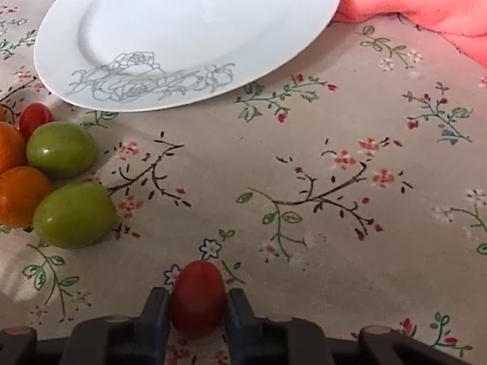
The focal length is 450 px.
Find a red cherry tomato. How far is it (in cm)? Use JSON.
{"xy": [197, 297], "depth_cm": 13.9}
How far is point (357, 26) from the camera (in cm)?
25.9
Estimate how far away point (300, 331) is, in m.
0.092
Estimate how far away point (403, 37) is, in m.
0.248
